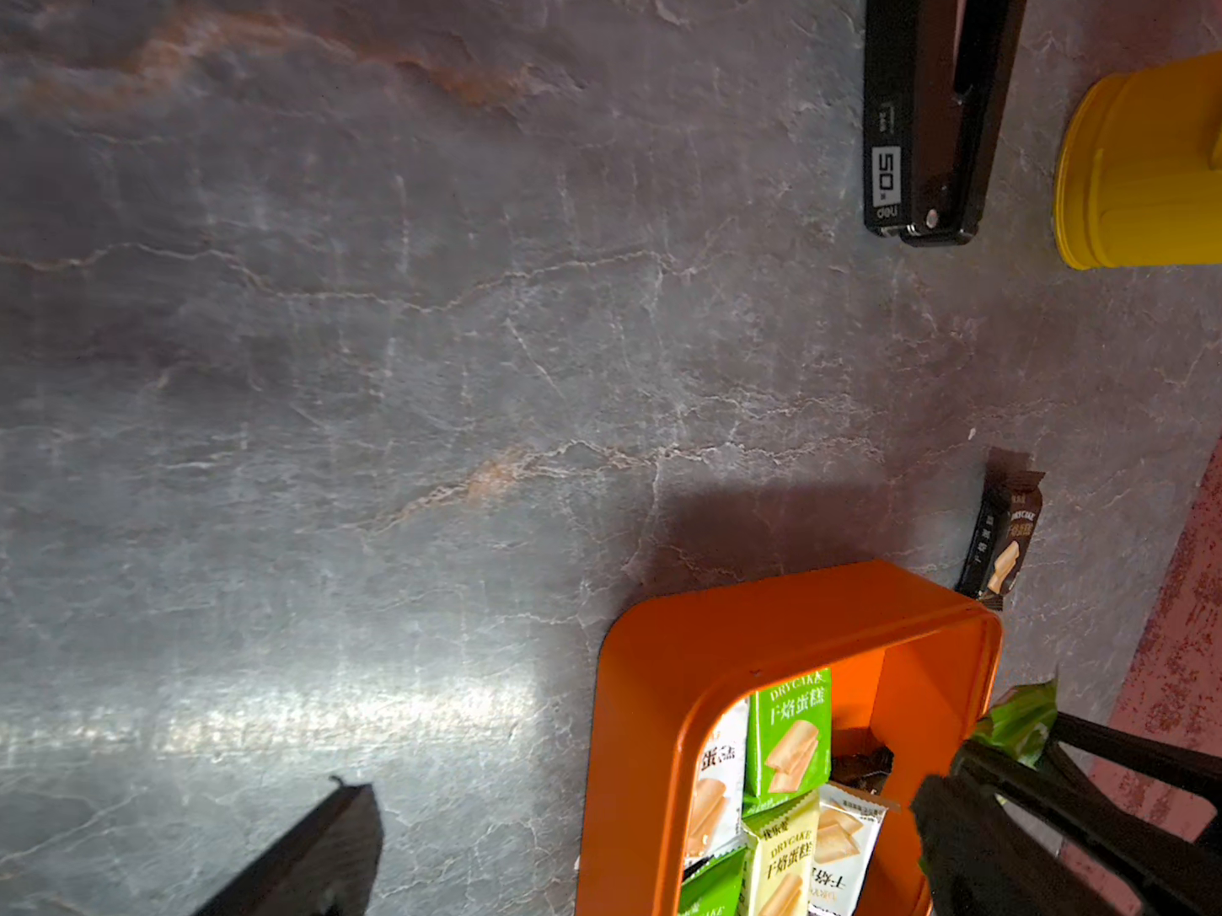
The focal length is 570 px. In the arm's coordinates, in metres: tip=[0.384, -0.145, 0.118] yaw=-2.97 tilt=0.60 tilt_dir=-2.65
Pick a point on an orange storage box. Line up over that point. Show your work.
Orange storage box: at (838, 619)
Spot straight below the gripper: (469, 574)
Offset right in the picture ≈ 0.129 m
Offset up in the picture ≈ -0.035 m
Picture right, in the arm's axes = (cos(yaw), sin(yaw)) = (cos(-2.97), sin(-2.97)) = (-0.985, -0.171)
Picture up, in the arm's axes = (-sin(yaw), cos(yaw)) = (0.171, -0.985)
Move = offset right · picture right + offset up · picture up = 0.129 · (-0.985, -0.171) + (-0.035) · (0.171, -0.985) = (-0.133, 0.012) m
Goal = tip + move = (0.384, -0.145) + (-0.133, 0.012) = (0.251, -0.133) m
Length of the move = √((-0.133)² + 0.012²) = 0.134 m
Lined up before moving (within 0.02 m)? 0.134 ≥ 0.02, so no
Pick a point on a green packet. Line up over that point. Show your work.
Green packet: at (710, 893)
Spot straight below the gripper: (469, 574)
Offset right in the picture ≈ 0.078 m
Offset up in the picture ≈ -0.145 m
Picture right, in the arm's axes = (cos(yaw), sin(yaw)) = (cos(-2.97), sin(-2.97)) = (-0.985, -0.171)
Picture up, in the arm's axes = (-sin(yaw), cos(yaw)) = (0.171, -0.985)
Move = offset right · picture right + offset up · picture up = 0.078 · (-0.985, -0.171) + (-0.145) · (0.171, -0.985) = (-0.102, 0.129) m
Goal = tip + move = (0.384, -0.145) + (-0.102, 0.129) = (0.282, -0.016) m
Length of the move = √((-0.102)² + 0.129²) = 0.164 m
Lined up before moving (within 0.02 m)? 0.164 ≥ 0.02, so no
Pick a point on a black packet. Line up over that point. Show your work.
Black packet: at (1007, 517)
Spot straight below the gripper: (469, 574)
Offset right in the picture ≈ 0.309 m
Offset up in the picture ≈ -0.037 m (measured parallel to the ground, though from here the point appears above the landing spot)
Picture right, in the arm's axes = (cos(yaw), sin(yaw)) = (cos(-2.97), sin(-2.97)) = (-0.985, -0.171)
Picture up, in the arm's axes = (-sin(yaw), cos(yaw)) = (0.171, -0.985)
Move = offset right · picture right + offset up · picture up = 0.309 · (-0.985, -0.171) + (-0.037) · (0.171, -0.985) = (-0.311, -0.016) m
Goal = tip + move = (0.384, -0.145) + (-0.311, -0.016) = (0.073, -0.161) m
Length of the move = √((-0.311)² + (-0.016)²) = 0.311 m
Lined up before moving (within 0.02 m)? 0.311 ≥ 0.02, so no
